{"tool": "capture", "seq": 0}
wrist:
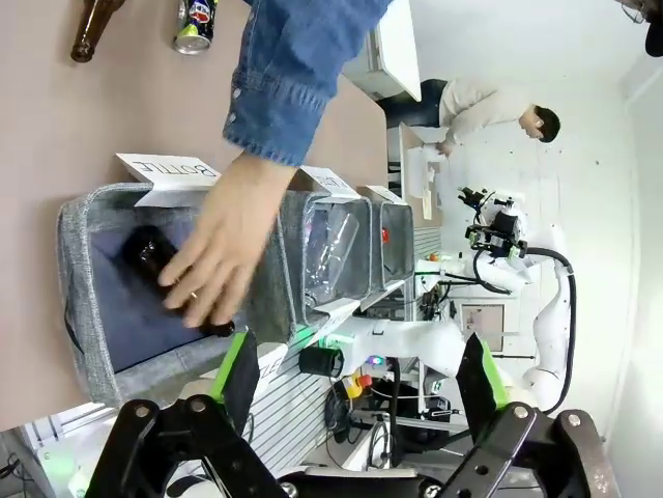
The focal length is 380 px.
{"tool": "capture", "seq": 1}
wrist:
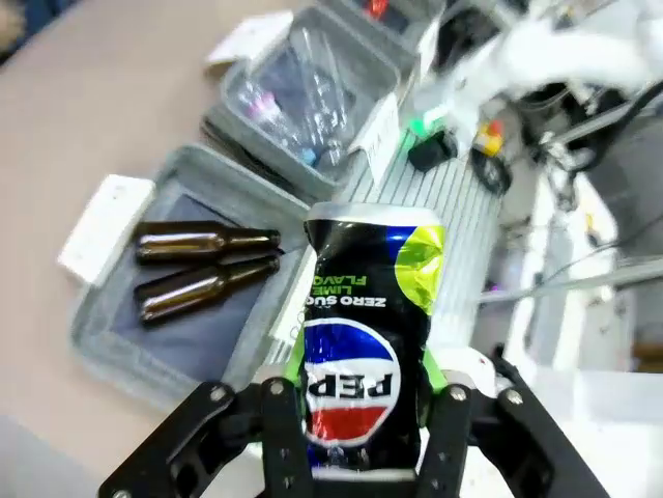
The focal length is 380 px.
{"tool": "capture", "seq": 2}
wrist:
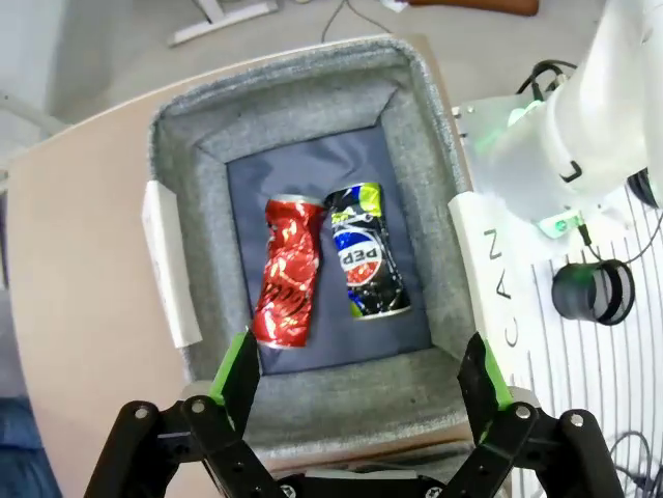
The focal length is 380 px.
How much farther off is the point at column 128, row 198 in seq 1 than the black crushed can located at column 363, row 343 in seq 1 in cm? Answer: Roughly 32.0 centimeters
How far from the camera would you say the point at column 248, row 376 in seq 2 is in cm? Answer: Roughly 13.2 centimeters
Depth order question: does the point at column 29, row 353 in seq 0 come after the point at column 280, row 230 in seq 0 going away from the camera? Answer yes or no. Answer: No
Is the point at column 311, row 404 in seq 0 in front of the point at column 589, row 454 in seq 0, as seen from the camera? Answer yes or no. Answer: No
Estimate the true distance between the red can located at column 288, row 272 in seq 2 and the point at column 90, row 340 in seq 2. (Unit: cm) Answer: Roughly 22.6 centimeters
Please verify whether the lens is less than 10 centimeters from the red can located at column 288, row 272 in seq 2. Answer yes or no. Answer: No
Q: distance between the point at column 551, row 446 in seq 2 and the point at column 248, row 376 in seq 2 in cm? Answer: Roughly 10.5 centimeters
